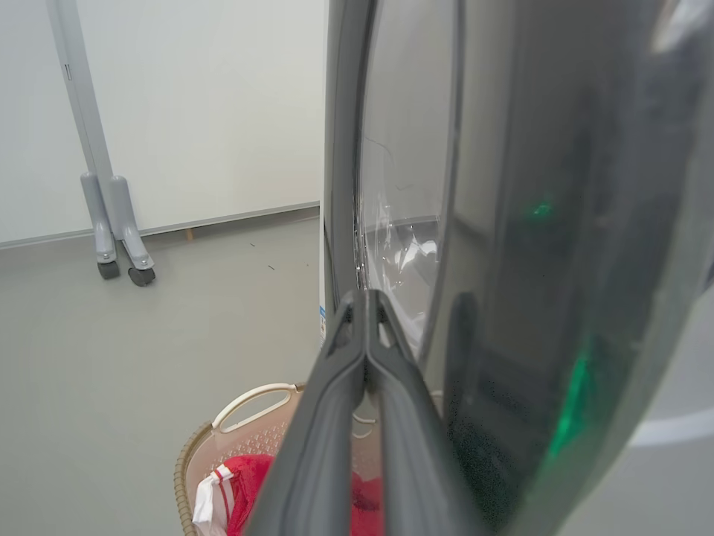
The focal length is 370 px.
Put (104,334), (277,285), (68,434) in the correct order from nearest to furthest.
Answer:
1. (68,434)
2. (104,334)
3. (277,285)

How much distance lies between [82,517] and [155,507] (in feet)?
0.306

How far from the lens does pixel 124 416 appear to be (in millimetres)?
583

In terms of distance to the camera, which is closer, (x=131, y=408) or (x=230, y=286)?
(x=131, y=408)

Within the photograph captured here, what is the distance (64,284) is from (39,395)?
0.469 m

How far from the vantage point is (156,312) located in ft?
2.846

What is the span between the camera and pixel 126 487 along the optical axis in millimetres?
469

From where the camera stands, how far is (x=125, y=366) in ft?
2.290

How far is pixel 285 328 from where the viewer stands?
0.814m

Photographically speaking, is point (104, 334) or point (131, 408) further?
point (104, 334)

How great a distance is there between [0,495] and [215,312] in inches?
19.38

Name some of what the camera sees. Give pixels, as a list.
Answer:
- door [545, 222]

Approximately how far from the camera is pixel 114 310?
870mm

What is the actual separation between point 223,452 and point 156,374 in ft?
1.205

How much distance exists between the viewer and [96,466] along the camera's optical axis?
19.57 inches

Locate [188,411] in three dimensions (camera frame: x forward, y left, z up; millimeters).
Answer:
(598, 289, -245)

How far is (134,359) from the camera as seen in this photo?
719 millimetres

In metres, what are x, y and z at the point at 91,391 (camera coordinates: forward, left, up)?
(0.630, 0.486, -0.225)
